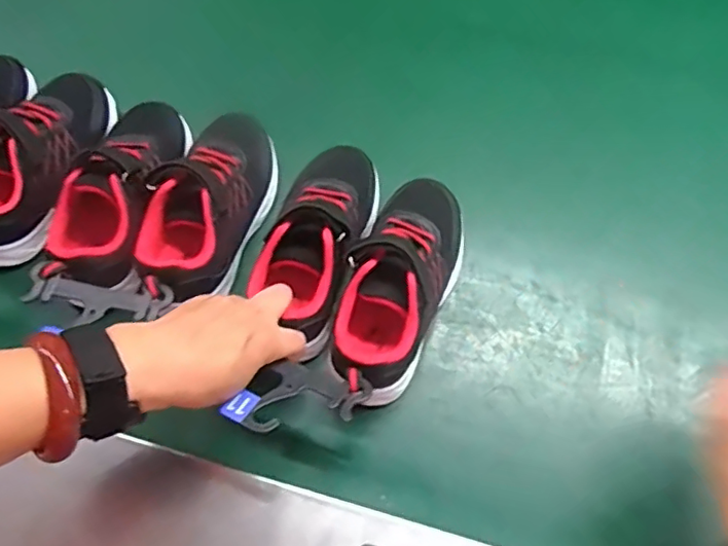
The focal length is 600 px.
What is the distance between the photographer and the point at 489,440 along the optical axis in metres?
0.465

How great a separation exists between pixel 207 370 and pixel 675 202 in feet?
2.019

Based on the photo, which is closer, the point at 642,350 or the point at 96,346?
the point at 96,346

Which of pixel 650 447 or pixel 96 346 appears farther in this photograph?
pixel 650 447

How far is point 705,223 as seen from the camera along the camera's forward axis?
716 mm

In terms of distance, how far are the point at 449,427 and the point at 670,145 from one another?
1.644 feet

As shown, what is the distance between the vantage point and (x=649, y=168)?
743 mm

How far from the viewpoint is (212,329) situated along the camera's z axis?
0.385 metres

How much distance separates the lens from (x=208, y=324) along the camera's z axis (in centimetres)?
38.7

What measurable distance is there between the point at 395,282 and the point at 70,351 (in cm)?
22.8

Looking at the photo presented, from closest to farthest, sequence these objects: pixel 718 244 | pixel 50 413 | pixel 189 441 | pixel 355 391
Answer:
pixel 50 413 < pixel 355 391 < pixel 189 441 < pixel 718 244

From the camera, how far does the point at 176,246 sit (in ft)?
1.677

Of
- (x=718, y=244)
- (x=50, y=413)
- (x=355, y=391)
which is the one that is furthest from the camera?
(x=718, y=244)

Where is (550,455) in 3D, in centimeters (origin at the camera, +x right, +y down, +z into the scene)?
(14.3, 13.9, 45.9)

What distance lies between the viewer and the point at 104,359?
32.5cm

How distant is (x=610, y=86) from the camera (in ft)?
2.480

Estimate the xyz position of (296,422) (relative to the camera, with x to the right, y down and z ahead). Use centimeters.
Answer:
(-5.2, 11.5, 46.5)

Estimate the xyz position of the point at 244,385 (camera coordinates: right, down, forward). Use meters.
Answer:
(-0.079, 0.074, 0.399)

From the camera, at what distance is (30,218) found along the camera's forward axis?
1.680ft

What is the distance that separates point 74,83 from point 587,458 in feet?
1.855

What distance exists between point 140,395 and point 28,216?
0.853 ft

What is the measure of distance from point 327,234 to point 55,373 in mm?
210

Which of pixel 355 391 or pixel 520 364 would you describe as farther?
pixel 520 364
